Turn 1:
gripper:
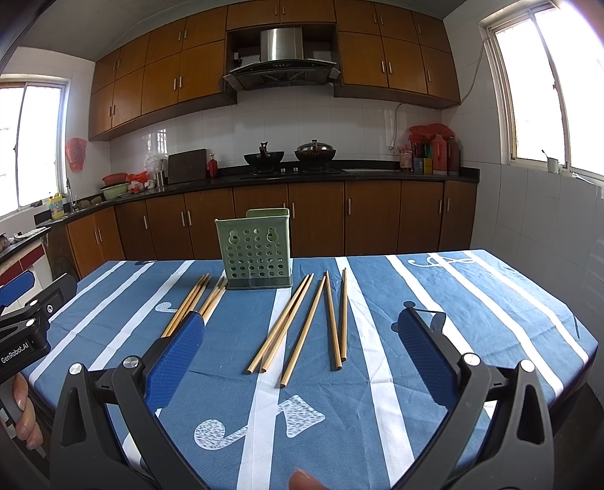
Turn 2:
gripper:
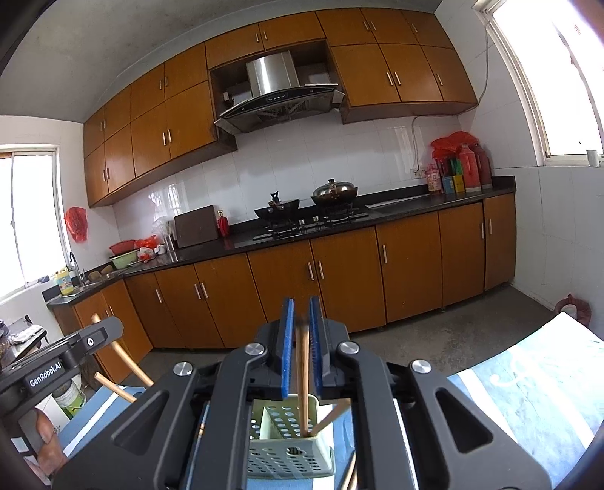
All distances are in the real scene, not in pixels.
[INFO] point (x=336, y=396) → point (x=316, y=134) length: 192 centimeters.
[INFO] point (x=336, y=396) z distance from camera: 7 centimeters.
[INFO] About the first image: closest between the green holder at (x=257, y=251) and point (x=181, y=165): The green holder at (x=257, y=251).
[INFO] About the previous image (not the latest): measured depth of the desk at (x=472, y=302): 35 centimeters.
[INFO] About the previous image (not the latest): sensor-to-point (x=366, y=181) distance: 152 centimeters.
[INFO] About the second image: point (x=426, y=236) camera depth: 127 centimeters.
